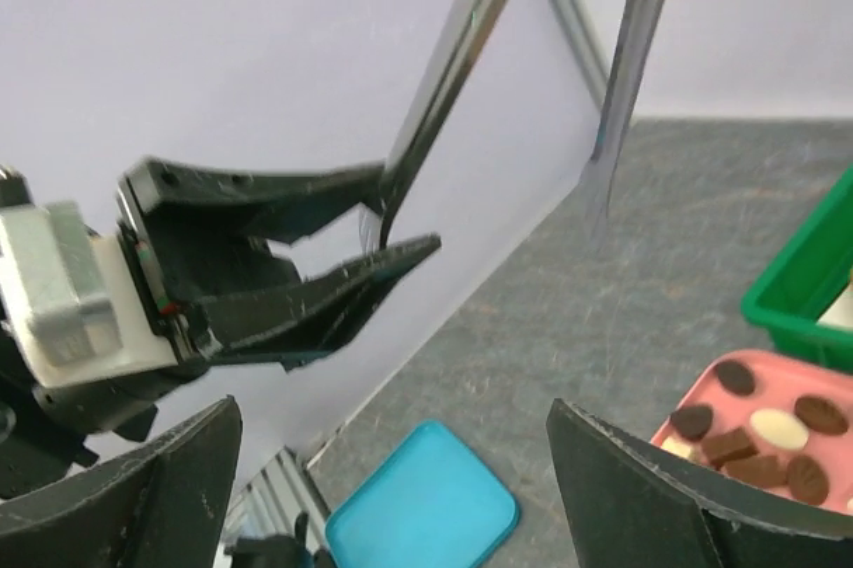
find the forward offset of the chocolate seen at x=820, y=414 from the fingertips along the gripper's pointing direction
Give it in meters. 0.133 m
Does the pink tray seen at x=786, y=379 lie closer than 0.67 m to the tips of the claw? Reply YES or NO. YES
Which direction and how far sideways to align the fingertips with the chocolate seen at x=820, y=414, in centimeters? Right: 31.2 cm
